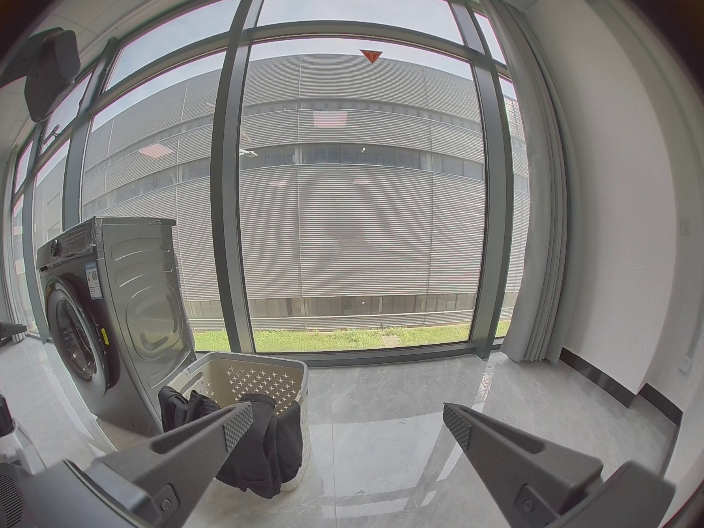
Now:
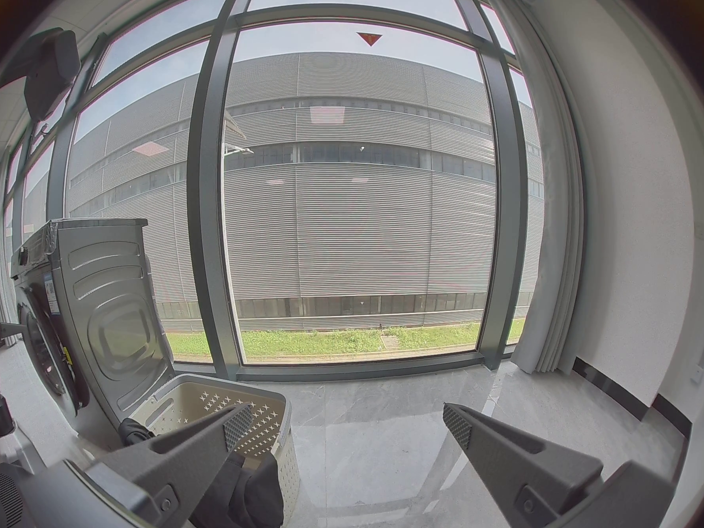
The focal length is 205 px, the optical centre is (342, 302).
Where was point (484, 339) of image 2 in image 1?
[475, 332]
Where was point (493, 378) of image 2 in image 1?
[484, 365]
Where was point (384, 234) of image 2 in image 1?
[383, 236]
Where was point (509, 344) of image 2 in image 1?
[497, 337]
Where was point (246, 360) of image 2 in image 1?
[258, 351]
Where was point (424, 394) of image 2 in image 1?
[420, 377]
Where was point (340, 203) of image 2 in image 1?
[345, 209]
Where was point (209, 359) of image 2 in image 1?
[224, 349]
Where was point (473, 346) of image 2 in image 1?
[465, 339]
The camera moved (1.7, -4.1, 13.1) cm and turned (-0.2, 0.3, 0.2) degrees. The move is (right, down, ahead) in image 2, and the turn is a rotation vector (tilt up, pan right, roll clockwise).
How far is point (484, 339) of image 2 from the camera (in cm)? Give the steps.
Same point in image 1: (475, 332)
Lens distortion: too large to triangulate
Estimated depth ≈ 108.0 cm
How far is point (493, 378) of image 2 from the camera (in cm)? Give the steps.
Same point in image 1: (484, 365)
Lens distortion: too large to triangulate
Estimated depth ≈ 94.6 cm
